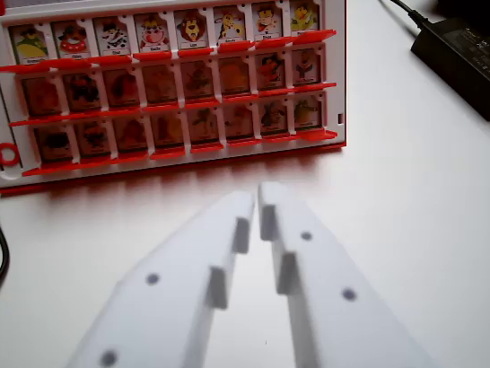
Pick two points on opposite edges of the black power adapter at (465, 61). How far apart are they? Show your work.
True size: about 6.3 cm
Endpoints: (446, 82), (487, 38)
Size in the image = sqrt((487 - 446)^2 + (82 - 38)^2) = 60 px
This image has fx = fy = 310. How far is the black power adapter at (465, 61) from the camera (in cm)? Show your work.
Depth = focal length * true size / size in the image = 310 * 6.3 / 60 = 32.5 cm
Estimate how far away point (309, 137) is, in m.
0.261
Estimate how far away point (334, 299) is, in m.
0.060
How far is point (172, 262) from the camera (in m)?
0.069
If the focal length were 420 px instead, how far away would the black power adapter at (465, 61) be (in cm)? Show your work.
Depth = focal length * true size / size in the image = 420 * 6.3 / 60 = 44.1 cm
